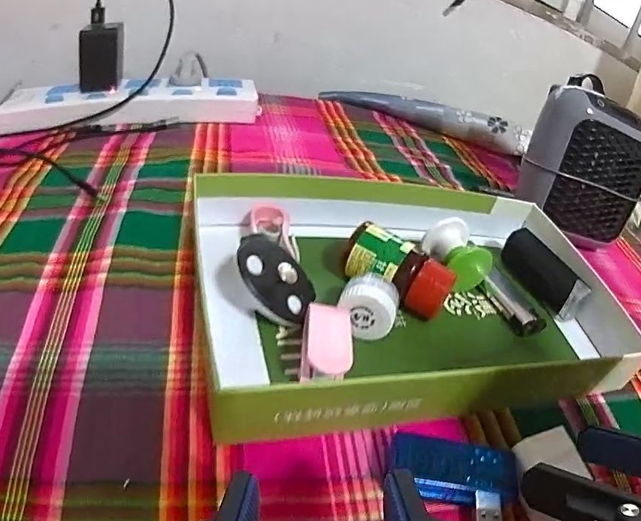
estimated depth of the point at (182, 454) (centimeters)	15
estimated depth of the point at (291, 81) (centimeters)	63
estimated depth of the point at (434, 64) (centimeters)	66
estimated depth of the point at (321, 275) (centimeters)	25
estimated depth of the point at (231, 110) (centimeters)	41
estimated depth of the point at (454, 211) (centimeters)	31
